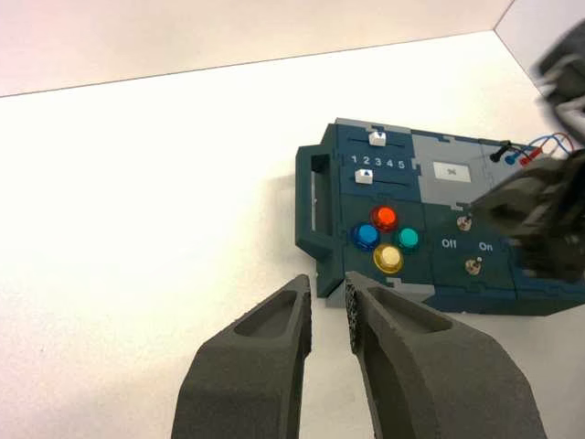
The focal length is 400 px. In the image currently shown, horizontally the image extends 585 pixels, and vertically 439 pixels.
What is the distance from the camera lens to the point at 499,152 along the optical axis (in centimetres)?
50.5

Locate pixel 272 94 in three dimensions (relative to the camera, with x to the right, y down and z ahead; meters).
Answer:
(-0.030, -0.193, 0.612)

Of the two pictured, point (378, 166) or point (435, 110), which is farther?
point (435, 110)

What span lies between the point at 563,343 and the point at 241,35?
620 millimetres

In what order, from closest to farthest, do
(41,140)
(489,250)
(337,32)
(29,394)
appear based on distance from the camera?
(29,394) < (489,250) < (41,140) < (337,32)

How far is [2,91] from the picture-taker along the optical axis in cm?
51.4

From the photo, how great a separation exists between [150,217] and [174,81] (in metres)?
0.22

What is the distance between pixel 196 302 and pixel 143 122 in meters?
0.26

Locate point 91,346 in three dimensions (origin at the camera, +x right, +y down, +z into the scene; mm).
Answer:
(-208, 132, 413)

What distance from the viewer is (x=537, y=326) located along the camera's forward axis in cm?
51.9

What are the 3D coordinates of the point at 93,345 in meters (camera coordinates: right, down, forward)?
(-0.207, 0.131, 0.414)

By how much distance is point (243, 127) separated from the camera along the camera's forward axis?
1.880 ft

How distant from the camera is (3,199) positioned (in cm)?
46.3

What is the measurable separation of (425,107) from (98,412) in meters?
0.63

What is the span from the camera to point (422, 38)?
2.430 ft

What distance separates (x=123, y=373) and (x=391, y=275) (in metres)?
0.29

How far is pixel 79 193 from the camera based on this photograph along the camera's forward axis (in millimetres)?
483

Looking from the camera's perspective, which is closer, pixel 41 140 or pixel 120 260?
pixel 120 260

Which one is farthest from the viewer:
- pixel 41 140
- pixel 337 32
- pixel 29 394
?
pixel 337 32

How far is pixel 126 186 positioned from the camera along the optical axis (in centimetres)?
50.0

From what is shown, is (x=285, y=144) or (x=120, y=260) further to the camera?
(x=285, y=144)

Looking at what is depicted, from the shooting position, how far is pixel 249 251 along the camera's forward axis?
1.614ft

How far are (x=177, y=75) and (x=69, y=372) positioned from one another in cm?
42.0
